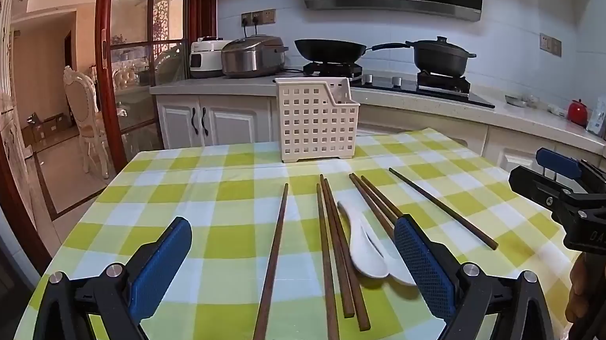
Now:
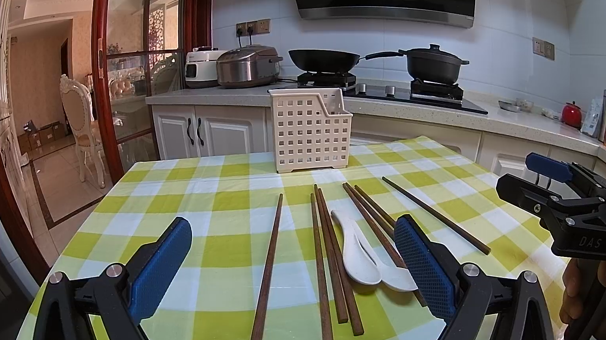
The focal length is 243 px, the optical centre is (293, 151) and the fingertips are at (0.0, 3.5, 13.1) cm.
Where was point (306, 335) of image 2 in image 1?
[310, 329]
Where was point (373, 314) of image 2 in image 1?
[379, 309]
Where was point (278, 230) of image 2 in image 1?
[283, 220]
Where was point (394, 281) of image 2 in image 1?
[402, 275]
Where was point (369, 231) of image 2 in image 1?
[376, 223]
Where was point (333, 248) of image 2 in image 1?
[340, 240]
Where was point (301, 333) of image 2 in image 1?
[305, 328]
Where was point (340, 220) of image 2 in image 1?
[346, 211]
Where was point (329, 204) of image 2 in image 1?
[335, 194]
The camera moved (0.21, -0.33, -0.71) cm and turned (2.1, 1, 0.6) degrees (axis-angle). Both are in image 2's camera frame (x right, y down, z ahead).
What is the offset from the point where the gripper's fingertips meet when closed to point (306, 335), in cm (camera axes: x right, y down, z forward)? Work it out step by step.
Same point in image 1: (310, 329)
Lens distortion: too large to triangulate
Estimated depth: about 15.6 cm
Right of the camera: about 1.0 cm
Down from the camera: about 15.0 cm
Offset = (right, down, depth) - fingertips = (1.0, 15.0, 15.6) - (0.0, 3.5, 13.1) = (1.0, 11.5, 2.5) cm
Between the fingers? no
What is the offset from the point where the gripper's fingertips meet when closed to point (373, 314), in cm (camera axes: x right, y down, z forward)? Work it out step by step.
Same point in image 1: (379, 309)
Lens distortion: too large to triangulate
Estimated depth: about 17.0 cm
Right of the camera: about 7.0 cm
Down from the camera: about 14.4 cm
Offset = (right, down, depth) - fingertips = (7.0, 14.4, 17.0) - (0.0, 3.5, 13.1) = (7.0, 10.9, 3.9) cm
Between the fingers? no
